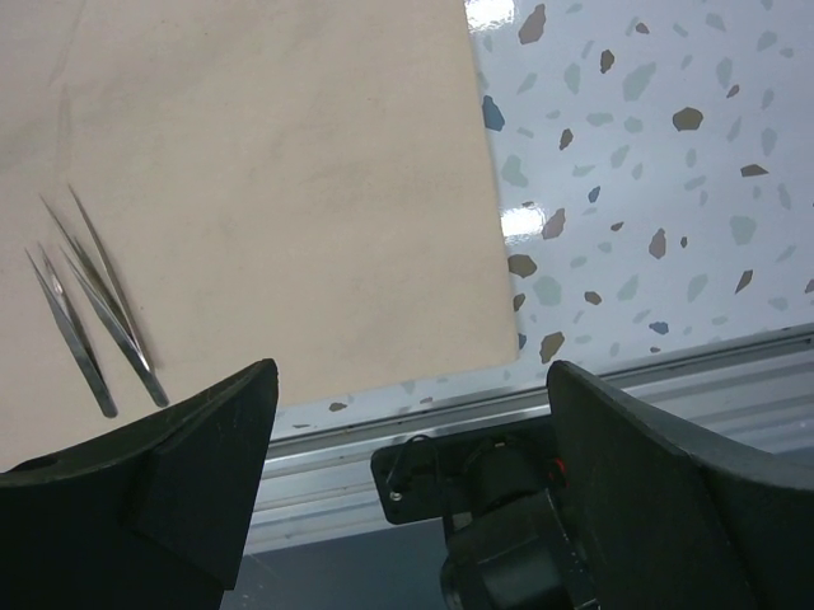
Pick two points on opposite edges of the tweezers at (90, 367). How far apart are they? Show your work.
Real size ≈ 10.6 cm
Opposite edges: (48, 282), (115, 416)
Size in the image = sqrt((115 - 48)^2 + (416 - 282)^2) = 150 px
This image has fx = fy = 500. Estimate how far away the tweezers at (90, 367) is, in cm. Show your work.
Distance = focal length * real size / size in the image = 500 * 10.6 / 150 = 35.3 cm
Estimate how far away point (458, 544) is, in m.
0.286
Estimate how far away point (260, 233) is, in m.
0.321
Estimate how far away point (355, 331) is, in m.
0.349
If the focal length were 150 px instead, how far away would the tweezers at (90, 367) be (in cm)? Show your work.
Distance = focal length * real size / size in the image = 150 * 10.6 / 150 = 10.6 cm
